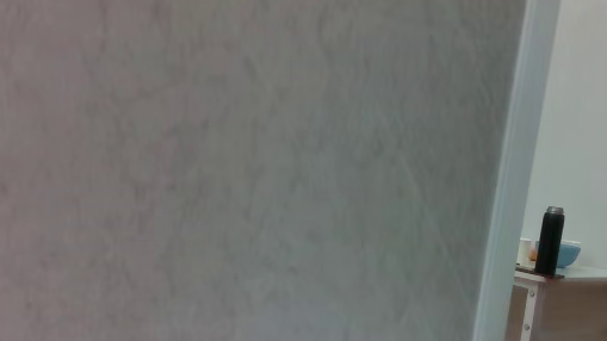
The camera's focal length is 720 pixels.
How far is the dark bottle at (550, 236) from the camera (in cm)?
212.8
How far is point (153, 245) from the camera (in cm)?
61.9
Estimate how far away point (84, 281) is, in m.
0.583
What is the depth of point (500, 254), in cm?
94.3
